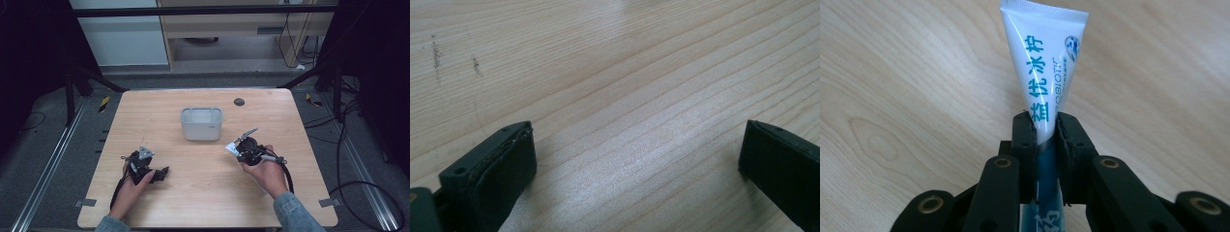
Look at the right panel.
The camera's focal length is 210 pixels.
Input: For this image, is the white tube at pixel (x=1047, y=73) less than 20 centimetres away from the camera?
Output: yes
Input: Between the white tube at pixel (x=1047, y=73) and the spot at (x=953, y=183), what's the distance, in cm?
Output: Around 10.9 centimetres, point to point.
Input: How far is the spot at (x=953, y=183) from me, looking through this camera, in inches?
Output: The depth is 5.8 inches.
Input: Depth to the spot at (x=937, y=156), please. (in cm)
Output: 15.1 centimetres.
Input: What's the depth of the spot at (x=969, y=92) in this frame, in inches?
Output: Around 6.3 inches.
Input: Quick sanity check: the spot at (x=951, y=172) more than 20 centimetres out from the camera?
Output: no
